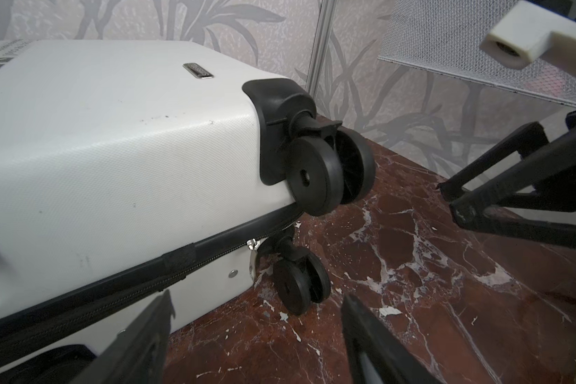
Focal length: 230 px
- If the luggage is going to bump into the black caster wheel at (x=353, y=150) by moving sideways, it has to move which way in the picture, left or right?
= right
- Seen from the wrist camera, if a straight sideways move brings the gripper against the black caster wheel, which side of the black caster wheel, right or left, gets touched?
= left
